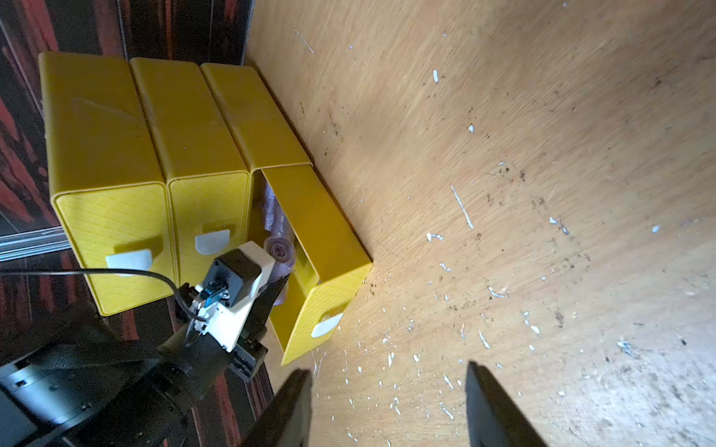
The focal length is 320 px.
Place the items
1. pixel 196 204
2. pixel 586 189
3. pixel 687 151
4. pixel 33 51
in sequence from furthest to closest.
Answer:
pixel 33 51, pixel 196 204, pixel 586 189, pixel 687 151

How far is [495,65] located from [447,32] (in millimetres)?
43

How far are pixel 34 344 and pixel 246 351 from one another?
0.483ft

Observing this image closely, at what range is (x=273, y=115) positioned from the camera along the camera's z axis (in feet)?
1.327

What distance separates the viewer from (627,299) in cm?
14.7

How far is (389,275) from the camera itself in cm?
30.5

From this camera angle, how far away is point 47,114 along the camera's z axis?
0.991 feet

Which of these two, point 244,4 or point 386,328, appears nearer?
point 386,328

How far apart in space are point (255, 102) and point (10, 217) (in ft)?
1.974

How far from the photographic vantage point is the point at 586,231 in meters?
0.156

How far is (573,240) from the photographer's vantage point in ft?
0.531

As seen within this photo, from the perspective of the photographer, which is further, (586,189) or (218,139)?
(218,139)

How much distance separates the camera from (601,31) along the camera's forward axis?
0.132 m

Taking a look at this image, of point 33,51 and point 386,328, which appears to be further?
point 33,51

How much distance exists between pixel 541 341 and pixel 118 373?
304 mm

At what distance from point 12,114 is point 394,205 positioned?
58.1cm

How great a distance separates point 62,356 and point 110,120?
0.198 m

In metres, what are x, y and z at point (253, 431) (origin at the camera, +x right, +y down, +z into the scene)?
(-0.023, 0.044, 0.077)

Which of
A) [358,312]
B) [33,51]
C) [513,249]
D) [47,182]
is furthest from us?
[47,182]

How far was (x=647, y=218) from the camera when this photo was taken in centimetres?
13.4

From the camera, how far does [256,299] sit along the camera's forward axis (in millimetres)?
341

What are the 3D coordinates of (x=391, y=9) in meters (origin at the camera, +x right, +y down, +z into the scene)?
(0.026, -0.153, 0.233)

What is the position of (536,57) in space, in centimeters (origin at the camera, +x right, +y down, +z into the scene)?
(9.5, -8.2, 15.7)
